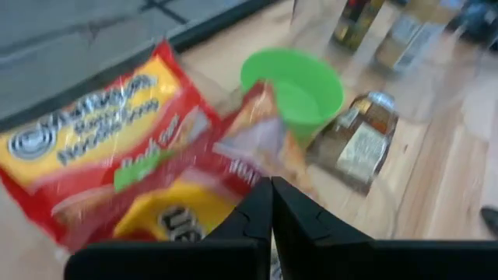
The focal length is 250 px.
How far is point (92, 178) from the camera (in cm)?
14.4
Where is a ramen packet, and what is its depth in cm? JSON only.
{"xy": [142, 117], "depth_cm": 16.9}
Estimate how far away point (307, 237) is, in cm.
6.0
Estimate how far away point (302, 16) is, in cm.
46.0
